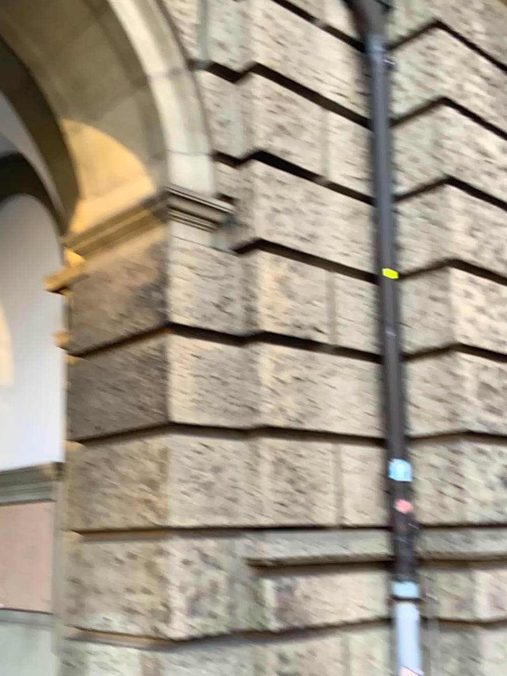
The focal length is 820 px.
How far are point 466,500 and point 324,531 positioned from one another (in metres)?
0.82

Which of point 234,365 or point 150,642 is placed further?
point 234,365

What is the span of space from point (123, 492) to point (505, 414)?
2.22m

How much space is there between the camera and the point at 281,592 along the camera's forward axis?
4121mm

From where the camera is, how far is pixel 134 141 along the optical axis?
14.8 ft

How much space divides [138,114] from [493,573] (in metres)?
3.16

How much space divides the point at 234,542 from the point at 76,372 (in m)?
1.33

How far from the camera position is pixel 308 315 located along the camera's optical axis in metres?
4.58

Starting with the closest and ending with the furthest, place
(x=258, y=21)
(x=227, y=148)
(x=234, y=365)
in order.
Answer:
(x=234, y=365) < (x=227, y=148) < (x=258, y=21)

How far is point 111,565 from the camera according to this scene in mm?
4111

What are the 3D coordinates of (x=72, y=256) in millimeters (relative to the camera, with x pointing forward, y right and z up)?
(4849, -1065, 477)

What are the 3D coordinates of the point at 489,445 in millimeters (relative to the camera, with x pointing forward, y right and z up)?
(4619, 1345, -615)

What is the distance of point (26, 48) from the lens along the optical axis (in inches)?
191

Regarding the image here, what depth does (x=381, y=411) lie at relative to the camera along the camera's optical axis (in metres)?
4.76

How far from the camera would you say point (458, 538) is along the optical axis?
4.42 metres

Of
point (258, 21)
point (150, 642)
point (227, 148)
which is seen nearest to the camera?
point (150, 642)

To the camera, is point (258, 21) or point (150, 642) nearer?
point (150, 642)

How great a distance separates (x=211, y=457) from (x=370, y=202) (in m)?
1.94

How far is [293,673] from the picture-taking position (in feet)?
13.3

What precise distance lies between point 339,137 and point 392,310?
110 centimetres

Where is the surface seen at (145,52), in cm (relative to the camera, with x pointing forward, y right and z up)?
(443, -57, 152)

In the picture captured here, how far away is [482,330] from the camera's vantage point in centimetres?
476
